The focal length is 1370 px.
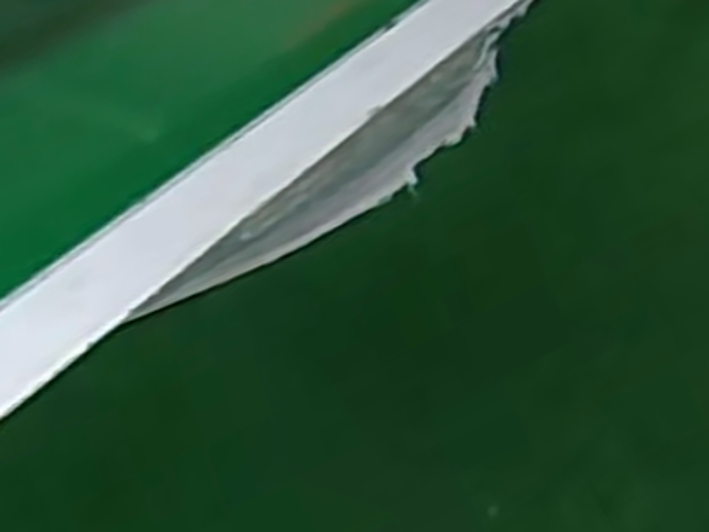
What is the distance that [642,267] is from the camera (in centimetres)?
55.0

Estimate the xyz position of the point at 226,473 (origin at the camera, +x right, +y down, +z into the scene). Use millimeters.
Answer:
(-41, 66, 435)

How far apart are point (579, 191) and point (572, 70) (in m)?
0.101

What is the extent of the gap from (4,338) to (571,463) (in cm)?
19.7

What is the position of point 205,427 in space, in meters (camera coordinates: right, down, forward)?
(-0.049, 0.053, 0.451)

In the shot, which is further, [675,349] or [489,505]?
[675,349]

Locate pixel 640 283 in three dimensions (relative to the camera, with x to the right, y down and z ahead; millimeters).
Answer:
(109, 6, 545)

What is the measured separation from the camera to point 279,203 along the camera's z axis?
0.558 metres

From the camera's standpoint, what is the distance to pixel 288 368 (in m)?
0.484

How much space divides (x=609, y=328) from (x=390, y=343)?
91mm

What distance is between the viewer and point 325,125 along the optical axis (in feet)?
1.997

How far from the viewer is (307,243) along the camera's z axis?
0.544 m

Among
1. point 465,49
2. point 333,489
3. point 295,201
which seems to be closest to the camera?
point 333,489

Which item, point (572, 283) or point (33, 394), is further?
point (572, 283)

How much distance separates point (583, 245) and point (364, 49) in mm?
174

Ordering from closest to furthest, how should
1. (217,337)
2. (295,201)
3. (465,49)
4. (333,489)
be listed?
(333,489)
(217,337)
(295,201)
(465,49)

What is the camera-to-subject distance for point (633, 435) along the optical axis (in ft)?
1.571

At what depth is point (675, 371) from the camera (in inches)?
20.15

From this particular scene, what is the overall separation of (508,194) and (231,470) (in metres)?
0.197

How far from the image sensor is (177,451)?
43.9cm

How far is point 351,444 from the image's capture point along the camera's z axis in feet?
1.476

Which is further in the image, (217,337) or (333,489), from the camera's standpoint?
(217,337)

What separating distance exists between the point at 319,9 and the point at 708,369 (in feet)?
1.581
